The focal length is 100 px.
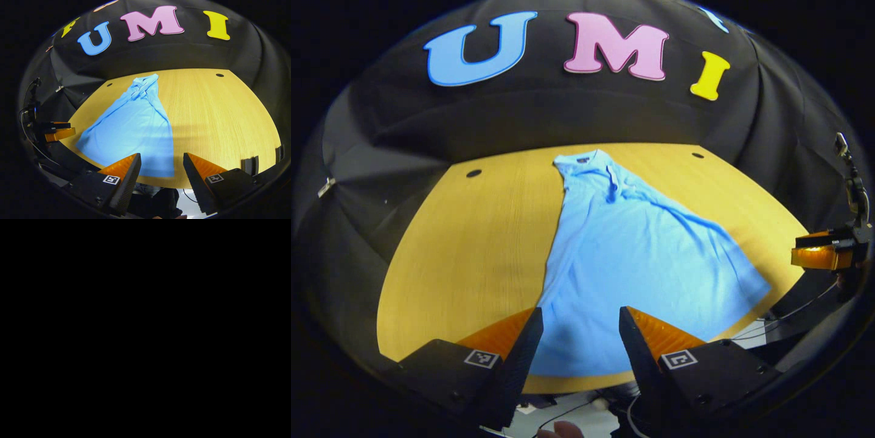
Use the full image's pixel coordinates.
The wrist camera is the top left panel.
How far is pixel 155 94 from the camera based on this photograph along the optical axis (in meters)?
0.416

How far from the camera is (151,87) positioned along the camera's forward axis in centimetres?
48.0

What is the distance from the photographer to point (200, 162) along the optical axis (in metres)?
0.090

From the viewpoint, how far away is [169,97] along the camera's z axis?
38.0 centimetres

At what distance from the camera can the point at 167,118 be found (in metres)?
0.288

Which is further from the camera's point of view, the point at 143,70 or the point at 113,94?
the point at 143,70

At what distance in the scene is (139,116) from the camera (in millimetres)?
339

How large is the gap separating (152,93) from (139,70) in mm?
404

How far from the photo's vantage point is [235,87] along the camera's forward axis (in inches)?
11.94

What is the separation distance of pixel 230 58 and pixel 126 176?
0.826 metres

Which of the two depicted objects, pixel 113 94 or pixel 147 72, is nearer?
pixel 113 94

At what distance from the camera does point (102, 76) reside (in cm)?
81.2

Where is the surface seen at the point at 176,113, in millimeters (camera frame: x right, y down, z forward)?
(98, 16, 300)

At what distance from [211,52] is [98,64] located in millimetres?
863

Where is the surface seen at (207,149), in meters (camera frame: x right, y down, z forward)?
(0.143, 0.107, 0.177)

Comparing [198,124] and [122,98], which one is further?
[122,98]

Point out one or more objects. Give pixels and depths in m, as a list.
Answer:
- collar (144, 86): 0.471 m

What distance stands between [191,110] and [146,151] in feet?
0.658
